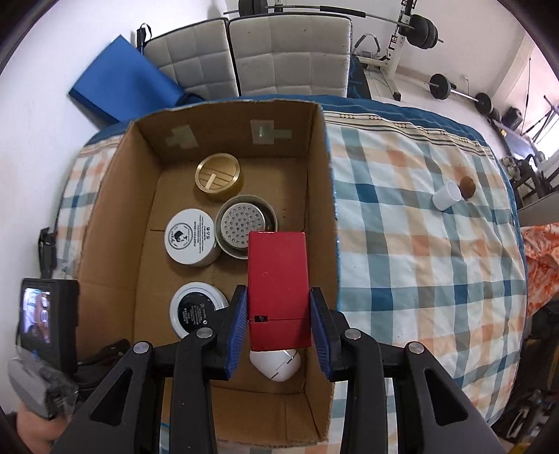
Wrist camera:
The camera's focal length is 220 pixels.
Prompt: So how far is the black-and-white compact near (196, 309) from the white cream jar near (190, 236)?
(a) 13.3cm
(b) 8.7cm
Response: b

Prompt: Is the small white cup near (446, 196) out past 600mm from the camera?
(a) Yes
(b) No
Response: b

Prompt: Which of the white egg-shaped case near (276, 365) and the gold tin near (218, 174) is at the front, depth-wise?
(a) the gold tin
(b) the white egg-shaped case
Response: b

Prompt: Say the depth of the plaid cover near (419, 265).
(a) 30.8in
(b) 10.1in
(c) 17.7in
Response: b

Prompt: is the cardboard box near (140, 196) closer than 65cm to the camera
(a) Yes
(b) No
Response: a

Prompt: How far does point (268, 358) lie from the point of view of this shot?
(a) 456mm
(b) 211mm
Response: b

